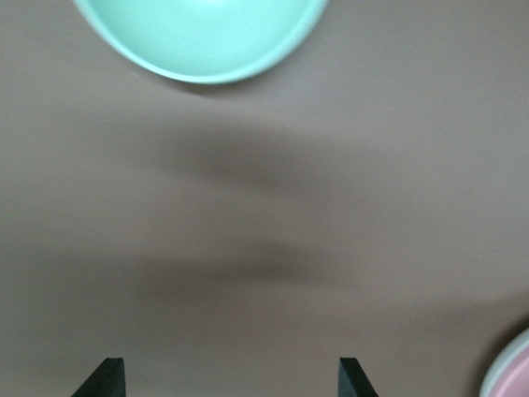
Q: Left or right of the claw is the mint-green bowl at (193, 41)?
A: Left.
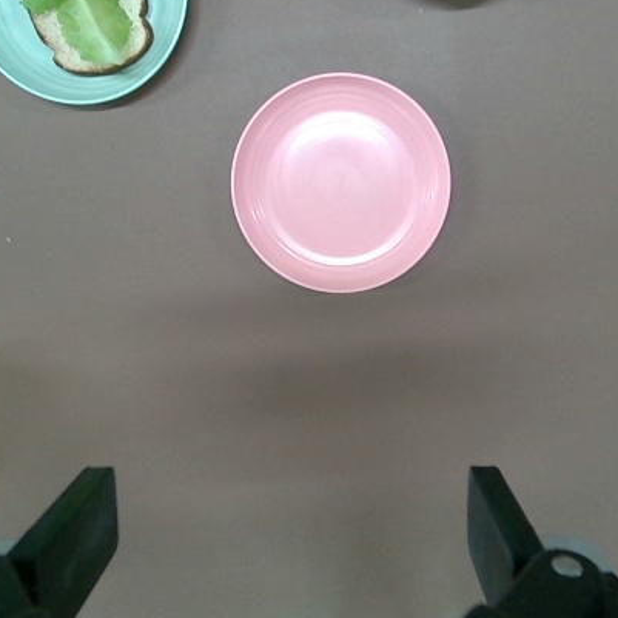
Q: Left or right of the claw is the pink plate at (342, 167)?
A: Right.
